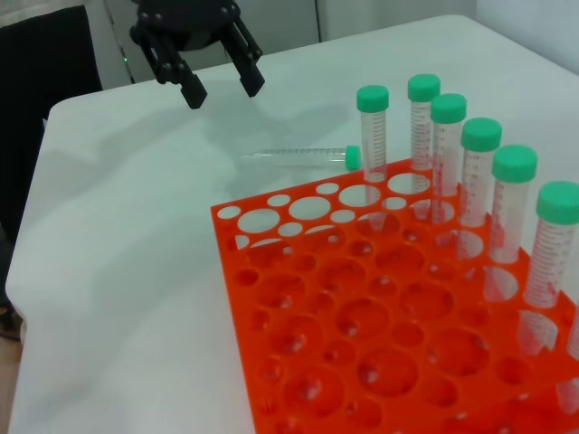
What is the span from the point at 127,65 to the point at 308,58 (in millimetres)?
1443

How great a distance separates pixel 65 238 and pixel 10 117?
0.820 metres

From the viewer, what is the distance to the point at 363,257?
33.9 centimetres

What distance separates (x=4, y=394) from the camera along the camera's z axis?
1.299 metres

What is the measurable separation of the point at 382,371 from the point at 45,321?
0.261 meters

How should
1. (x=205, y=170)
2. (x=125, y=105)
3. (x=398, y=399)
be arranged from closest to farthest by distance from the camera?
(x=398, y=399) → (x=205, y=170) → (x=125, y=105)

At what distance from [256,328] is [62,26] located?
1.145 m

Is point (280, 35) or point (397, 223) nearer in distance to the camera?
point (397, 223)

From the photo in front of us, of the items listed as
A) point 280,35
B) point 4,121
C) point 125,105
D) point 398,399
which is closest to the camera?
point 398,399

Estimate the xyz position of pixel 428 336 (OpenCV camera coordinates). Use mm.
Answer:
(67, 60, 278)

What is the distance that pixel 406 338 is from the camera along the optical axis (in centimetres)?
28.5

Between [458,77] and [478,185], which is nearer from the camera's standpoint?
[478,185]

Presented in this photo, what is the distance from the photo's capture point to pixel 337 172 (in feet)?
1.719

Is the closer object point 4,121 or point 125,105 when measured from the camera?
point 125,105

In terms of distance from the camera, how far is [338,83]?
2.221 ft

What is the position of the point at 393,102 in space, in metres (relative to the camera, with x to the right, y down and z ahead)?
(0.111, -0.131, 0.620)

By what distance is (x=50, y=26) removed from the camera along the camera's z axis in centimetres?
119.4

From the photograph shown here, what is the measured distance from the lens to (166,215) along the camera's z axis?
494 millimetres

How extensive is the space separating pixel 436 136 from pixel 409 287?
97 mm

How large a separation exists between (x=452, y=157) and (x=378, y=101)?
2.31 inches

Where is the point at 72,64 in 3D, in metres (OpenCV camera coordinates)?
(-0.510, -0.353, 1.266)

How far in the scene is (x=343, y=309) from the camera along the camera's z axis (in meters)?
0.308

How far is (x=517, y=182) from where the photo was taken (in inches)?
10.73
